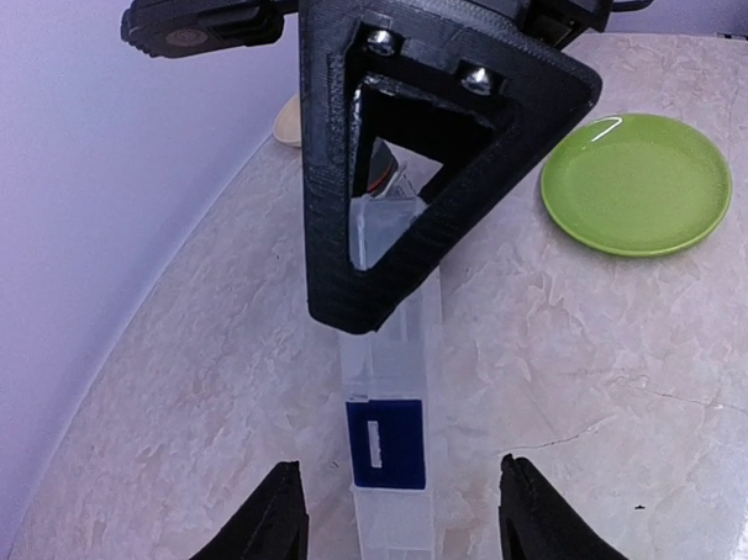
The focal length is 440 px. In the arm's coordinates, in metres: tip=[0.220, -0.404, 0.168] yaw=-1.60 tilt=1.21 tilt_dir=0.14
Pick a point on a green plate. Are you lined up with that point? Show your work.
Green plate: at (637, 184)
Spot straight below the gripper: (419, 488)
Gap right in the image: about 0.137 m
Gap up in the image: about 0.213 m
Image right, in the arm's axes = (cos(yaw), sin(yaw)) = (cos(-1.60), sin(-1.60)) = (-0.029, -1.000)
Image up, in the arm's axes = (-sin(yaw), cos(yaw)) = (1.000, -0.029)
Move = gap right * image right + gap up * image up = 0.137 * (-0.029, -1.000) + 0.213 * (1.000, -0.029) = (0.209, -0.143) m
Goal = tip + move = (0.220, -0.404) + (0.209, -0.143) = (0.429, -0.547) m
Length of the move = sqrt(0.209^2 + (-0.143)^2) = 0.253 m
Lined up (within 0.02 m)? 0.253 >= 0.02, so no
